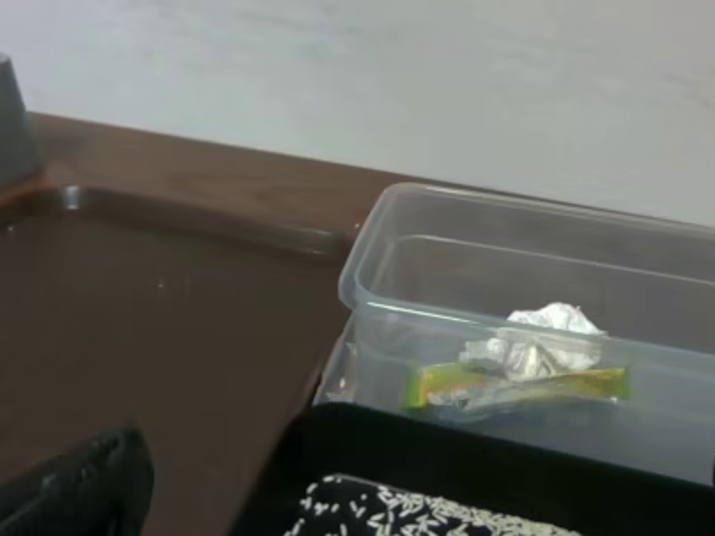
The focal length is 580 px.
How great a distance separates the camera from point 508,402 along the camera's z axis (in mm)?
288

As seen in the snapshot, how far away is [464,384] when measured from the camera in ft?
0.958

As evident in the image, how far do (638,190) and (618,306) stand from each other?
0.248 m

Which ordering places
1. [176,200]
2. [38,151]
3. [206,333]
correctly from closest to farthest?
[206,333] → [176,200] → [38,151]

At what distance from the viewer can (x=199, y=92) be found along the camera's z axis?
0.621 m

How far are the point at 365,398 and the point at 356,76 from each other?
14.16 inches

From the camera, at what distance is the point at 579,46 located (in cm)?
49.2

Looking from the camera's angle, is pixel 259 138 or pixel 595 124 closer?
pixel 595 124

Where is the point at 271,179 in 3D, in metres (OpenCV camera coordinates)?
(-0.082, -0.086, 0.570)

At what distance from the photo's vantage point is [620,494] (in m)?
0.237

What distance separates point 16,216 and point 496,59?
1.391ft

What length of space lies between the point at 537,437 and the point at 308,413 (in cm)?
11.8

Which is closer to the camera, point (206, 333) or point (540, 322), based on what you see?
point (540, 322)

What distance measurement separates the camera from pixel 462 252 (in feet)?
1.128

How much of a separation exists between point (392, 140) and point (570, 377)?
0.359 meters

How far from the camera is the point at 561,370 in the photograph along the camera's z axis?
28.8 cm

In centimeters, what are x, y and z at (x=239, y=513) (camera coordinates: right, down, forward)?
(-4.7, 9.9, 23.9)

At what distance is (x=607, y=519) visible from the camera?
0.242 meters

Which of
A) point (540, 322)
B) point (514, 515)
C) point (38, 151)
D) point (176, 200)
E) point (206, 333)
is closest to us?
point (514, 515)

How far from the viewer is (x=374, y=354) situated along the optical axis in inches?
11.58

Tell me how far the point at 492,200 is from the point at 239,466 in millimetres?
197

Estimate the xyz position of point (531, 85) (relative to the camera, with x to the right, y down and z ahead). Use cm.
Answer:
(16.3, -17.1, 52.0)

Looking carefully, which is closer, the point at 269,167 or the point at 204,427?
the point at 204,427
